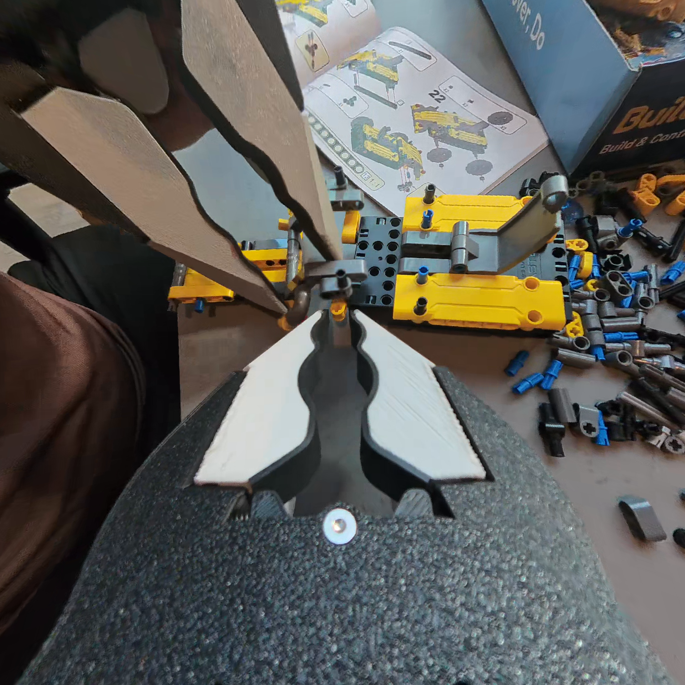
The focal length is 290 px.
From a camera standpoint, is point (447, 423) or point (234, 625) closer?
point (234, 625)

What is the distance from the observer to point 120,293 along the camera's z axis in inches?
13.39

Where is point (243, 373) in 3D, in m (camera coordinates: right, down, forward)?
(-0.032, 0.010, 0.094)

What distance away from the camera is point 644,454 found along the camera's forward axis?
0.426ft

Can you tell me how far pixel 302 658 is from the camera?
0.038 meters

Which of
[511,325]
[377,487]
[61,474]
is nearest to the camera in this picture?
[377,487]

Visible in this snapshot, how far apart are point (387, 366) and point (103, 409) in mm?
301

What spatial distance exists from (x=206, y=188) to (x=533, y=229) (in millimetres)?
226

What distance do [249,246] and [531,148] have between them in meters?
0.198

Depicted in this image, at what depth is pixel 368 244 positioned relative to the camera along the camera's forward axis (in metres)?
0.158

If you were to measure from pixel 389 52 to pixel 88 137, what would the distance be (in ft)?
0.814

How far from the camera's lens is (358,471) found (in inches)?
5.65

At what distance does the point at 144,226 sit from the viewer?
0.328ft

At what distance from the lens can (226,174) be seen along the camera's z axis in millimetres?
227

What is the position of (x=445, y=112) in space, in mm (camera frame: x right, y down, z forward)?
(76, -171, 213)

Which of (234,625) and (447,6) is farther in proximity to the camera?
(447,6)

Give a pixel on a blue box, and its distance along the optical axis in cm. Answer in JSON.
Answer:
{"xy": [574, 74], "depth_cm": 16.3}

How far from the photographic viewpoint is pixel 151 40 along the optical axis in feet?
0.315

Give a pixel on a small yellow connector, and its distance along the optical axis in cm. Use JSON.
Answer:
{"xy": [339, 308], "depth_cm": 14.7}
